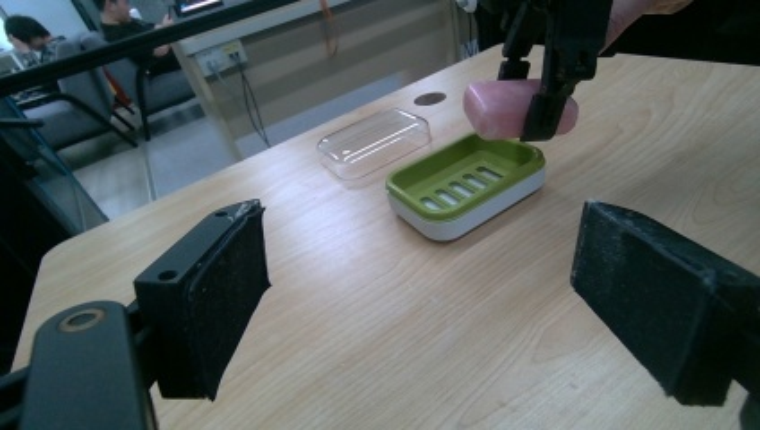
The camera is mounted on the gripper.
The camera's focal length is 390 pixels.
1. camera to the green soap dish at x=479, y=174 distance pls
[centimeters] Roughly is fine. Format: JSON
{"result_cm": 37}
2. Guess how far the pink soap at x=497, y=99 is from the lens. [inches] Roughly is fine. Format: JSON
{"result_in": 11}
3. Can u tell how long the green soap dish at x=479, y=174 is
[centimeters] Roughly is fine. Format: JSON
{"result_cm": 14}
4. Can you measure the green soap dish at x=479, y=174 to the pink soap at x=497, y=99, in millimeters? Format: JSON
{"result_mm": 91}
